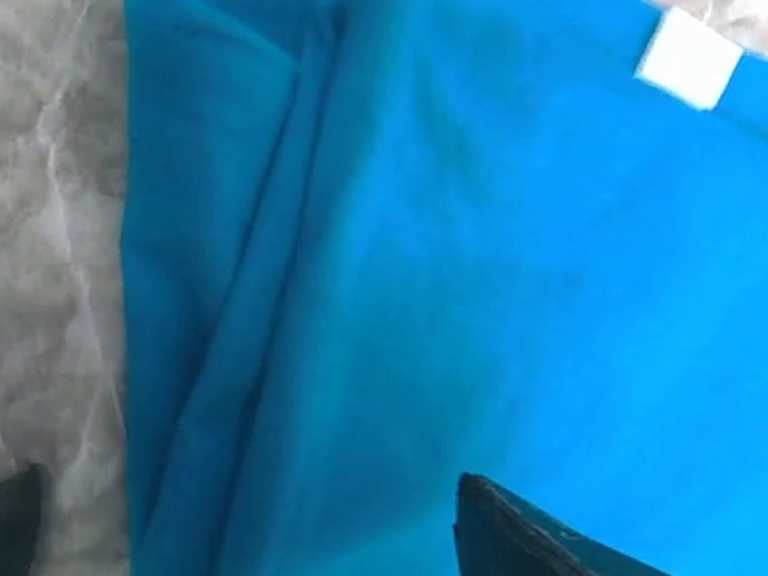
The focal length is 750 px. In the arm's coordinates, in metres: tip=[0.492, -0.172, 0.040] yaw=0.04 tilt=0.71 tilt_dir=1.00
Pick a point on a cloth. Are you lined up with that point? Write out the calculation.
Cloth: at (434, 248)
Going straight down, the gripper lands at: (245, 487)
Gap right in the picture ≈ 0.041 m
Gap up in the picture ≈ 0.045 m
Picture right, in the arm's axes = (cos(yaw), sin(yaw)) = (cos(0.04), sin(0.04)) = (0.999, 0.040)
Picture up, in the arm's axes = (-sin(yaw), cos(yaw)) = (-0.040, 0.999)
Move = gap right × picture right + gap up × picture up = 0.041 × (0.999, 0.040) + 0.045 × (-0.040, 0.999) = (0.039, 0.047) m
New position = tip + move = (0.492, -0.172) + (0.039, 0.047) = (0.531, -0.125) m
Distance to move = √(0.039² + 0.047²) = 0.061 m
Lined up (within 0.02 m)? 0.061 ≥ 0.02, so no
